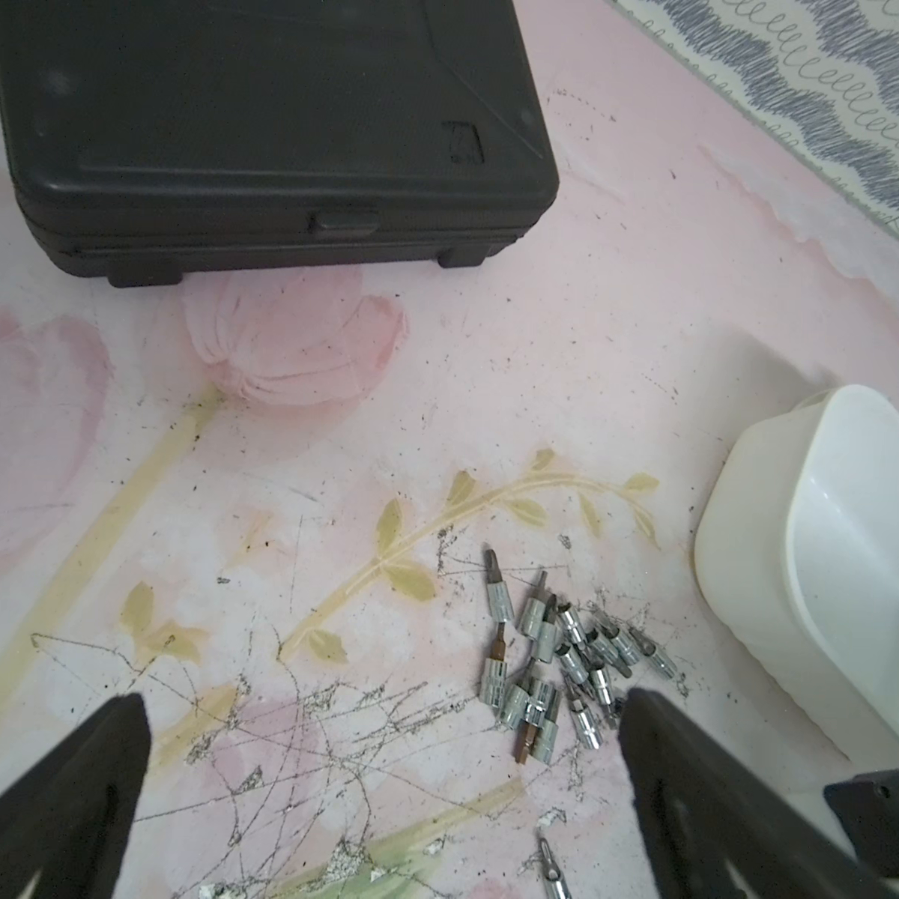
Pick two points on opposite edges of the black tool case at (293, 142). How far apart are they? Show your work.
Real span ≈ 22.0 cm
Edge pixels: (6, 142), (548, 142)
Span in pixels = 548 − 6 = 542 px
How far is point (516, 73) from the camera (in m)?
0.244
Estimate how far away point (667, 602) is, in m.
0.304
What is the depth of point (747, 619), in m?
0.289
